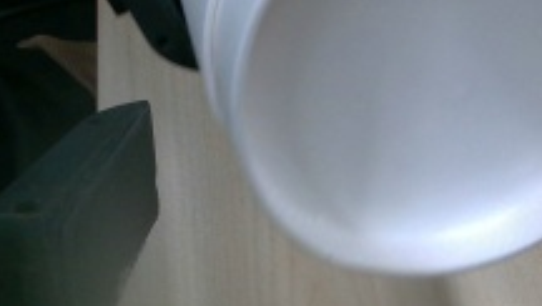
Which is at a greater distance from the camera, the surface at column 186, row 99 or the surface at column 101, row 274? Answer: The surface at column 186, row 99.
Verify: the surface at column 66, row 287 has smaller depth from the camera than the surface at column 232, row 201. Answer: Yes.
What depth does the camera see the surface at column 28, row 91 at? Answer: 29.4cm.
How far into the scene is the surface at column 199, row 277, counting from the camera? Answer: 17.9cm.
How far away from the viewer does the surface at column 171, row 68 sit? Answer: 20.6cm.
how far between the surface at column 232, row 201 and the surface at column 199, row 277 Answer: 2.6cm.
